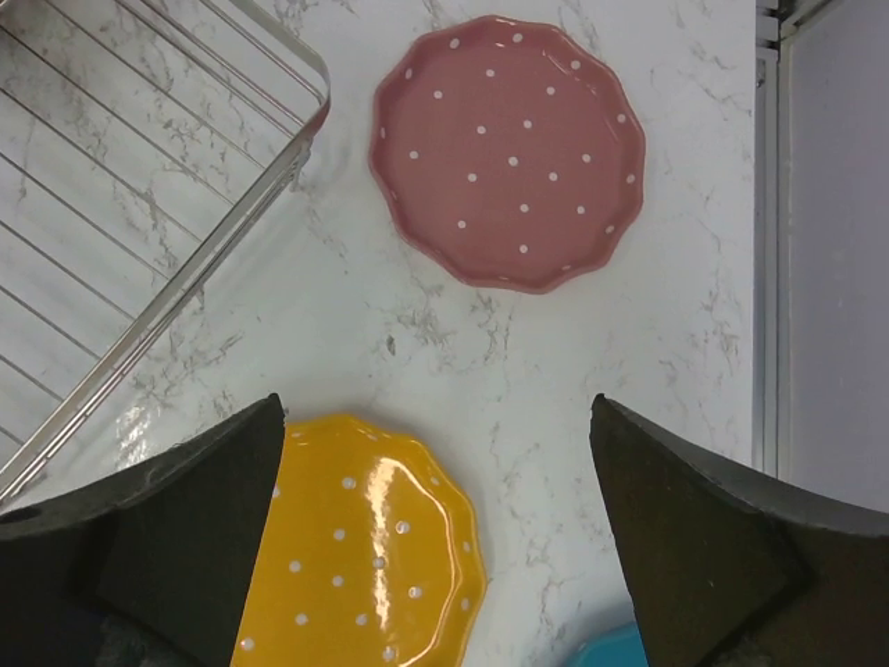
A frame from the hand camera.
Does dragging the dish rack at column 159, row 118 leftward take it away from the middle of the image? yes
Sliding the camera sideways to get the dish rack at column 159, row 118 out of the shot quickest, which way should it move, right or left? right
